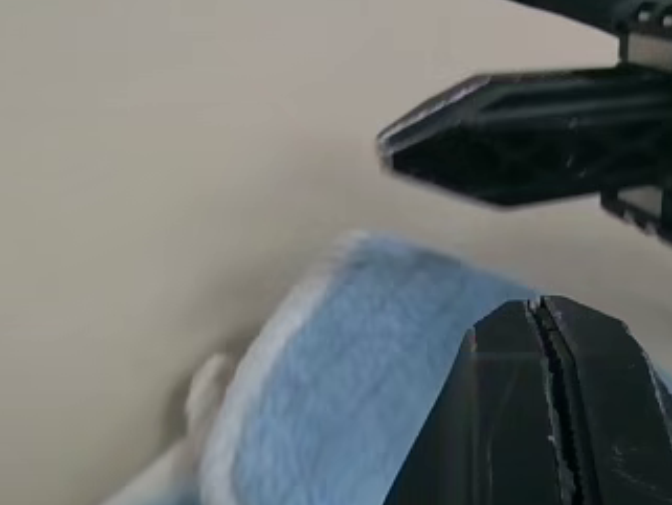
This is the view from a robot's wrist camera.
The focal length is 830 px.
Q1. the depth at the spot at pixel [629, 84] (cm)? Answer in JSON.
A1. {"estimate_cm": 19}

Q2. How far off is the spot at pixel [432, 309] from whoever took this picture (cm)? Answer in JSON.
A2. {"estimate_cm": 26}

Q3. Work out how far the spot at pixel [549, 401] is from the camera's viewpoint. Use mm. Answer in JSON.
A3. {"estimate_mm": 70}

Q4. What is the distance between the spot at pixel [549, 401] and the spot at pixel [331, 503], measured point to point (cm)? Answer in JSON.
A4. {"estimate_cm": 13}

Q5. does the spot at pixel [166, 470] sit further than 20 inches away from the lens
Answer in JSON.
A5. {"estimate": false}

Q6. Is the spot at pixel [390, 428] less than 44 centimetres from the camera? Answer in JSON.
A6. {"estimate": true}

